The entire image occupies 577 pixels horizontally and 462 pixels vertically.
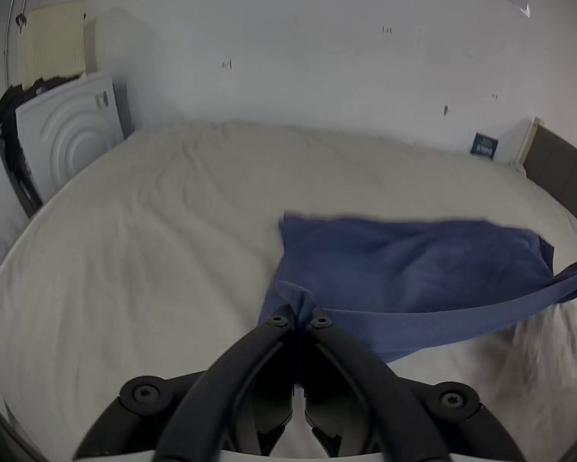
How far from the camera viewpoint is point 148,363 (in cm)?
19.8

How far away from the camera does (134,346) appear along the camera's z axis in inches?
8.26

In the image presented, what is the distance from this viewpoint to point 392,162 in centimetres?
59.1

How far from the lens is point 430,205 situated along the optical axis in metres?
0.430

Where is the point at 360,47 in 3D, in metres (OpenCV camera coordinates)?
(0.268, -0.705, 0.609)

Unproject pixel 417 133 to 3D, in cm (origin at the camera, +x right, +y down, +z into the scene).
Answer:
(58.6, -43.5, 80.5)

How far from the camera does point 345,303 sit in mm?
264

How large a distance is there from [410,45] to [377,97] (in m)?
0.277

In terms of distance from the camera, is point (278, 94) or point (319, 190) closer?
point (319, 190)

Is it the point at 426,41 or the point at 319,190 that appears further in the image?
the point at 426,41

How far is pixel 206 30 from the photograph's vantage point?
0.613 metres

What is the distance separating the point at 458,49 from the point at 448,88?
196 mm

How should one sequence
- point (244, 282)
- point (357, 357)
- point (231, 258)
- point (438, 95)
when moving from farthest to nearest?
point (438, 95) > point (231, 258) > point (244, 282) > point (357, 357)

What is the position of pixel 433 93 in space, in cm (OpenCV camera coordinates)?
(61.8, -57.8, 66.5)

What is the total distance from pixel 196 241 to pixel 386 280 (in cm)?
29.6

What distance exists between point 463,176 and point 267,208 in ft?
2.200

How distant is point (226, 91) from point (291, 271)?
2.892 feet

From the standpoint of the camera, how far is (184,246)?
1.072 feet

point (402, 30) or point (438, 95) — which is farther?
point (438, 95)

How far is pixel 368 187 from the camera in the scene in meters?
0.475

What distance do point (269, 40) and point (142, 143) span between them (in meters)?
0.635

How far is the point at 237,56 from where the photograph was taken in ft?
2.277

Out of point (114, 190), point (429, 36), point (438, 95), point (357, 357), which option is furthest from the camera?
point (438, 95)
